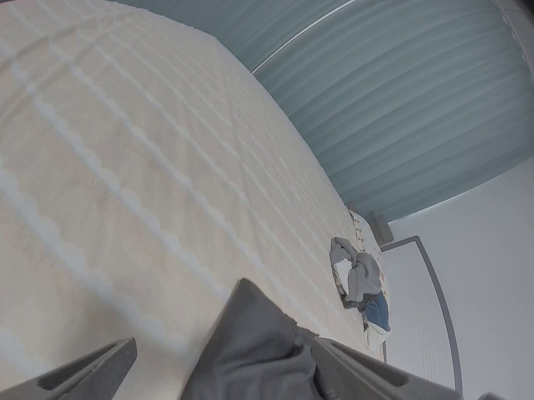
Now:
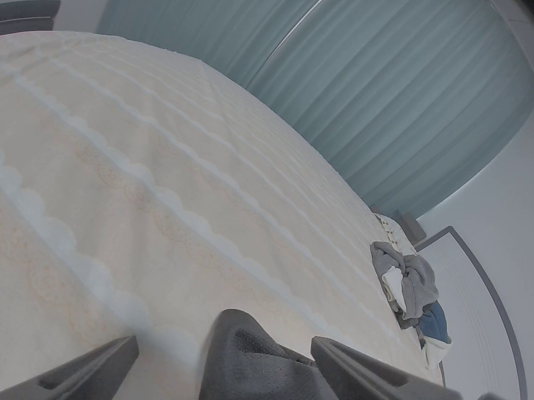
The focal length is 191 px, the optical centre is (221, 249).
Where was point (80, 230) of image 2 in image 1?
[160, 217]
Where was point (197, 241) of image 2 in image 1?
[215, 227]
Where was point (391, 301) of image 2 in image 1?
[338, 285]
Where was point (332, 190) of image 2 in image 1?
[310, 188]
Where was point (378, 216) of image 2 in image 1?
[352, 214]
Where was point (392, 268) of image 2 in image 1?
[345, 260]
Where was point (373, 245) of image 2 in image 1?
[334, 239]
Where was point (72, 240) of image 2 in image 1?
[158, 222]
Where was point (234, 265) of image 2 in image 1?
[232, 242]
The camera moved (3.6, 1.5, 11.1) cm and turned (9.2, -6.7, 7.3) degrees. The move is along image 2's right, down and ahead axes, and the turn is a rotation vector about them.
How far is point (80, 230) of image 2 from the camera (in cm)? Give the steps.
Same point in image 1: (160, 217)
Lens distortion: too large to triangulate
Estimated depth ≈ 9.1 cm
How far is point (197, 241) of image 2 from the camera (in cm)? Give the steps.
Same point in image 1: (215, 227)
Lens distortion: small
With the camera's turn undone = (215, 227) rotated by (-9.2, 6.7, -7.3) degrees = (237, 257)
Shift in x = 237 − 197 = 40 px
Pixels from centre = 237 − 221 = 16 px
Depth = (focal length × move right − pixels from centre × move ahead) ÷ shift = (191 × 3.6 − 16 × 11.1) ÷ 40 = (687.6 − 177.6) ÷ 40 = 510 ÷ 40 = 12.8 cm
